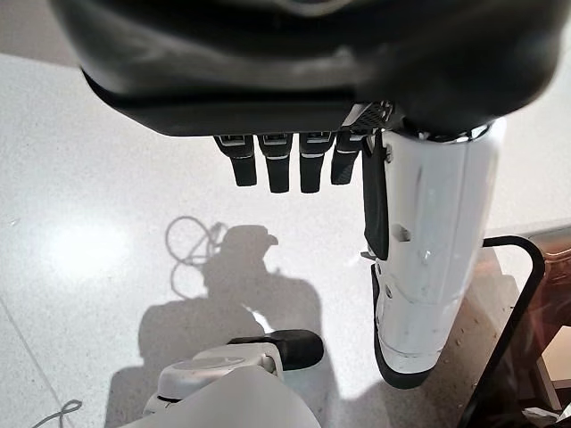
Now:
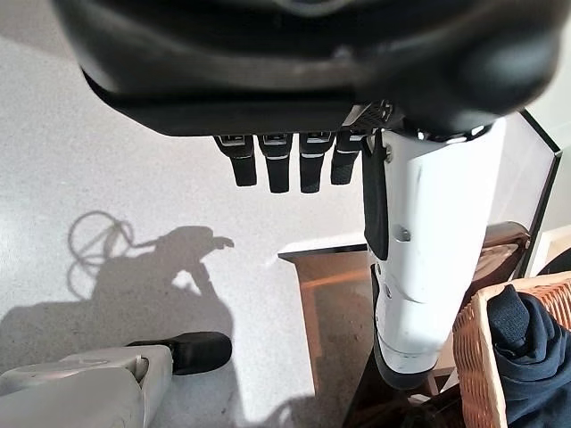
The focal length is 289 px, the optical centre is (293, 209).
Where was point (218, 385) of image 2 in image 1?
[312, 384]
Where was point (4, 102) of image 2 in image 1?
[118, 132]
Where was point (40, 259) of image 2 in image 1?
[154, 264]
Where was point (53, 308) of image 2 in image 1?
[168, 306]
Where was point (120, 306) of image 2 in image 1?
[220, 304]
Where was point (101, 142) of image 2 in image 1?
[193, 157]
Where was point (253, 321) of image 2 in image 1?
[342, 321]
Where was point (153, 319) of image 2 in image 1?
[249, 317]
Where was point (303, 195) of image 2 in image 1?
hidden
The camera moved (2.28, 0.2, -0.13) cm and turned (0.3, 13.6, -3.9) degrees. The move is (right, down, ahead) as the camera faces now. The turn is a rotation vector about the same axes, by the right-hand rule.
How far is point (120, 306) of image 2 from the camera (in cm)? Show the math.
Same point in image 1: (220, 304)
Lens distortion: small
Without the rotation = (220, 304) rotated by (-0.3, -13.6, 3.9) degrees = (133, 307)
Parallax in x = 133 − 120 = 13 px
Pixels from centre = 133 − 293 = -160 px
Depth = (focal length × move right − pixels from centre × move ahead) ÷ parallax = (289 × 2.28 − (-160) × (-0.13)) ÷ 13 = (658.92 − 20.8) ÷ 13 = 638.12 ÷ 13 = 49.1 cm
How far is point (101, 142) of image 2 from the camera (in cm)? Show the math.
Same point in image 1: (193, 157)
Lens distortion: small
Without the rotation = (193, 157) rotated by (-0.3, -13.6, 3.9) degrees = (112, 142)
Parallax in x = 112 − 101 = 11 px
Pixels from centre = 112 − 293 = -181 px
Depth = (focal length × move right − pixels from centre × move ahead) ÷ parallax = (289 × 2.28 − (-181) × (-0.13)) ÷ 11 = (658.92 − 23.53) ÷ 11 = 635.39 ÷ 11 = 57.8 cm
